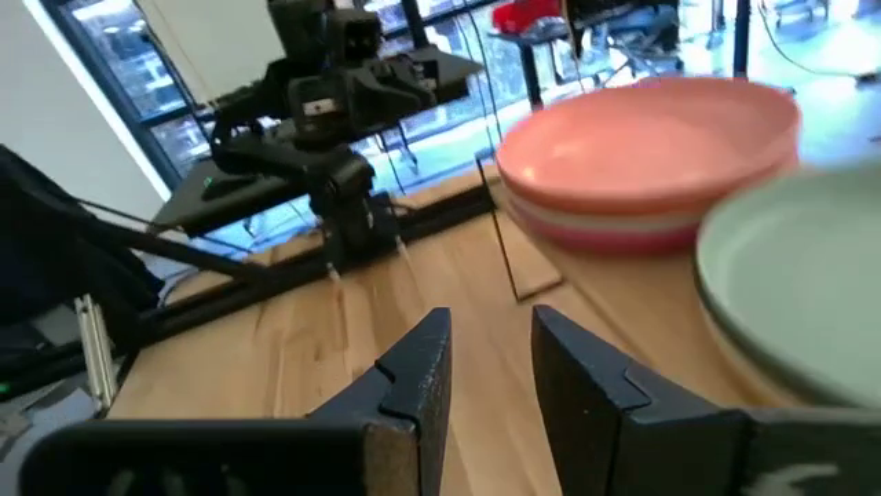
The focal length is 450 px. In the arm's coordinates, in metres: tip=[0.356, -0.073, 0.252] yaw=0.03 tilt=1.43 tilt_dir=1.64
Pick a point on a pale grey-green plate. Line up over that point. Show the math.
Pale grey-green plate: at (790, 236)
Going straight down, the gripper lands: below the picture
Gap right in the picture ~ 0.150 m
Gap up in the picture ~ 0.115 m
Picture right, in the arm's axes = (cos(yaw), sin(yaw)) = (cos(0.03), sin(0.03)) = (1.000, 0.030)
Picture up, in the arm's axes = (-sin(yaw), cos(yaw)) = (-0.030, 1.000)
Move = gap right * picture right + gap up * picture up = 0.150 * (1.000, 0.030) + 0.115 * (-0.030, 1.000) = (0.147, 0.120) m
New position = tip + move = (0.356, -0.073) + (0.147, 0.120) = (0.503, 0.047) m
Distance to move = sqrt(0.147**2 + 0.120**2) = 0.190 m
Lined up before moving (within 0.02 m)? 0.190 >= 0.02, so no
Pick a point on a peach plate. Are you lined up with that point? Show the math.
Peach plate: at (647, 149)
Going straight down, the gripper lands: below the picture
Gap right in the picture ~ 0.135 m
Gap up in the picture ~ 0.264 m
Picture right, in the arm's axes = (cos(yaw), sin(yaw)) = (cos(0.03), sin(0.03)) = (1.000, 0.030)
Picture up, in the arm's axes = (-sin(yaw), cos(yaw)) = (-0.030, 1.000)
Move = gap right * picture right + gap up * picture up = 0.135 * (1.000, 0.030) + 0.264 * (-0.030, 1.000) = (0.127, 0.268) m
New position = tip + move = (0.356, -0.073) + (0.127, 0.268) = (0.483, 0.195) m
Distance to move = sqrt(0.127**2 + 0.268**2) = 0.297 m
Lined up (within 0.02 m)? 0.297 >= 0.02, so no
